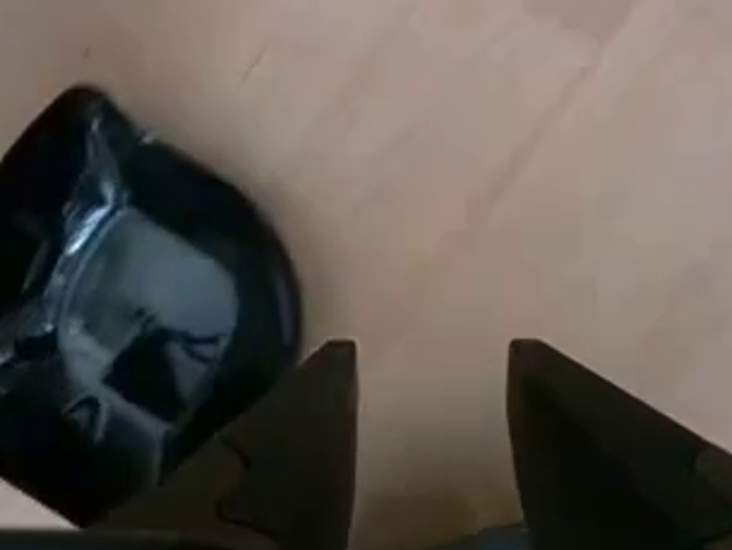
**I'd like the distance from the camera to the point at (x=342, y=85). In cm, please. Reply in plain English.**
From where the picture was taken, the point at (x=342, y=85) is about 19.0 centimeters away.

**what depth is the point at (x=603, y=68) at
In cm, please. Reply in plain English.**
The point at (x=603, y=68) appears at a camera distance of 18.3 centimeters.

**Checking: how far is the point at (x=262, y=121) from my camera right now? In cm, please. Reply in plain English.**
Seen from the camera, the point at (x=262, y=121) lies at a depth of 19.3 centimeters.

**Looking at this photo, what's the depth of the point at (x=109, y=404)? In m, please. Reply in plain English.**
The point at (x=109, y=404) appears at a camera distance of 0.186 meters.

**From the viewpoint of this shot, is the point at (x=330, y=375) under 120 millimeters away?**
yes

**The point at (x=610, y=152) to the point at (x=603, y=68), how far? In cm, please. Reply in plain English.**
The direct distance between the point at (x=610, y=152) and the point at (x=603, y=68) works out to 2.0 centimeters.

